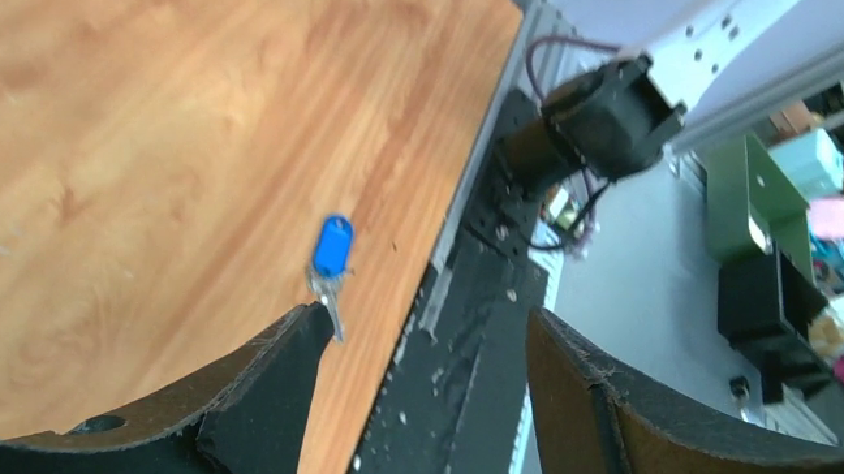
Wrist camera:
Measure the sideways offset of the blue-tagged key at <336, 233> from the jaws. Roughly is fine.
Left 2 inches.
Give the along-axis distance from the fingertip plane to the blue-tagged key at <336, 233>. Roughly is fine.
~7 inches.
